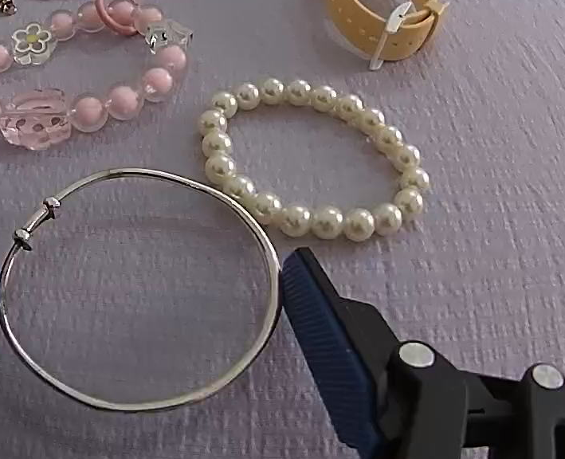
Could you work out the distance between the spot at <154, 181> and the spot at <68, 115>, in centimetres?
Approx. 3.8 centimetres.

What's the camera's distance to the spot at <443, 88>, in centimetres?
Approx. 18.9 centimetres.

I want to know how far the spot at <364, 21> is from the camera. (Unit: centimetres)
Approx. 17.9 centimetres.

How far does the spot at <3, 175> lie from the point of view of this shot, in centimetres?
Approx. 14.0 centimetres.

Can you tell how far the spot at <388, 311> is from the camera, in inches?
Approx. 5.4 inches.

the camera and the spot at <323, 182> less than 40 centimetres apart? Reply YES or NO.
YES.

